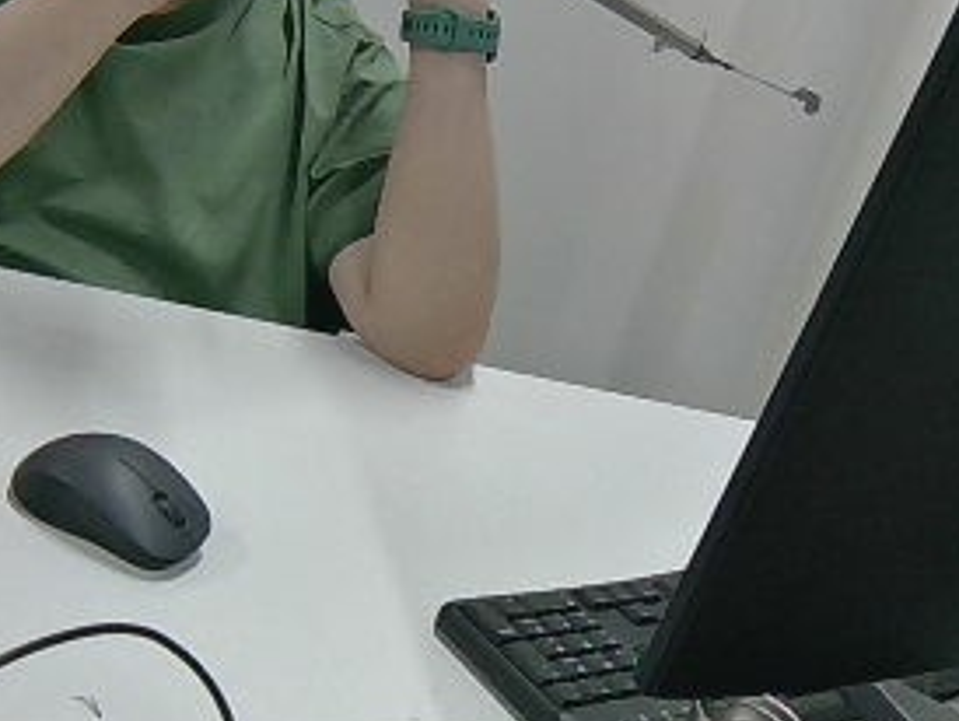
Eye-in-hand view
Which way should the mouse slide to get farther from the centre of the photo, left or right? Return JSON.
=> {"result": "left"}
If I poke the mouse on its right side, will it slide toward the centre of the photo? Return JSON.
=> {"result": "no"}
